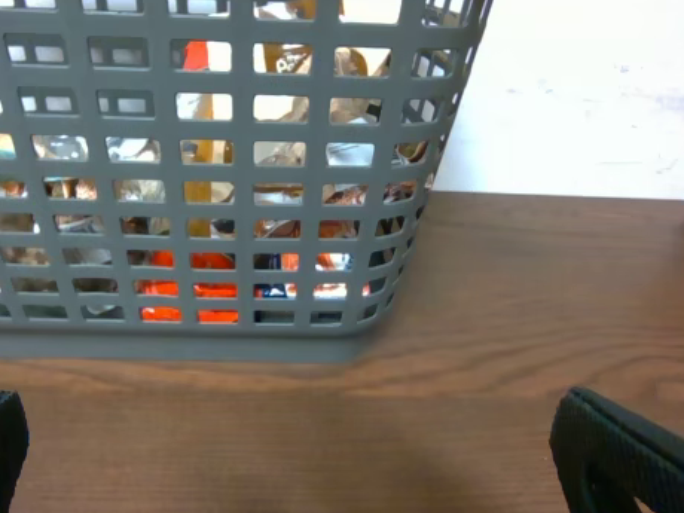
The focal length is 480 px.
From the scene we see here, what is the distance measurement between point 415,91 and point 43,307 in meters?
0.258

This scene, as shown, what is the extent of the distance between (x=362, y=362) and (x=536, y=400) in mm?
120

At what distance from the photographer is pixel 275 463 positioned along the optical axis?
0.276 m

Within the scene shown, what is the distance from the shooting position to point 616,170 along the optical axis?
2.153ft

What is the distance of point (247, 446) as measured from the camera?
28.2 centimetres

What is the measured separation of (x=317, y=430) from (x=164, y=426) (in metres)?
0.095

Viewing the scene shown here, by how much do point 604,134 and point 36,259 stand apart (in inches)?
25.08

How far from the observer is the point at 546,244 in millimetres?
545

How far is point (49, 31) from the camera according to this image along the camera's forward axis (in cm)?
19.1

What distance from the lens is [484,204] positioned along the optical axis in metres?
0.621

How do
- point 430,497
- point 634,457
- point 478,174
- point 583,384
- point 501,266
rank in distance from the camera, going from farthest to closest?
point 478,174, point 501,266, point 583,384, point 430,497, point 634,457

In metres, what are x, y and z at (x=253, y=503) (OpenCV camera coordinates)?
(-0.047, 0.132, 0.253)

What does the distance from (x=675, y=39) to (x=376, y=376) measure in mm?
530

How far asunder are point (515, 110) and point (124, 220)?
49.5cm

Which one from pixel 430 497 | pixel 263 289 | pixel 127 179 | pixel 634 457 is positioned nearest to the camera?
pixel 634 457

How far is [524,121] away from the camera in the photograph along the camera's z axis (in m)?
0.609

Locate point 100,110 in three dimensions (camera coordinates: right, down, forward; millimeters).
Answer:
(-113, -68, 214)

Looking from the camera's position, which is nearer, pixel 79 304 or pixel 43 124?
pixel 43 124

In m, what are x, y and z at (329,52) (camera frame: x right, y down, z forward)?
(-0.006, -0.090, 0.213)

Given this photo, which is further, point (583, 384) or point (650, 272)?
point (650, 272)

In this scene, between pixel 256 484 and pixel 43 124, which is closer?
pixel 43 124

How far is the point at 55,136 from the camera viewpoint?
22.0 centimetres

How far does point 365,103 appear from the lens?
0.848 ft
